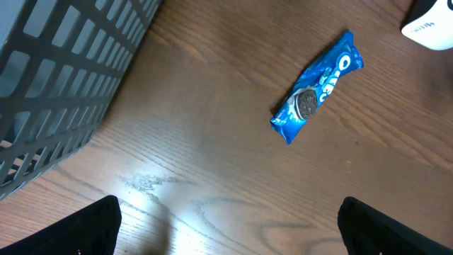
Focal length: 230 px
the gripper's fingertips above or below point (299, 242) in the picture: above
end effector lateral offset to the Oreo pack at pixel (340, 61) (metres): right: 0.17
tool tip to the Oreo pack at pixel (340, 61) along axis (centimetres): 28
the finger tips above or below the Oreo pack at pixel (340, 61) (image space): below
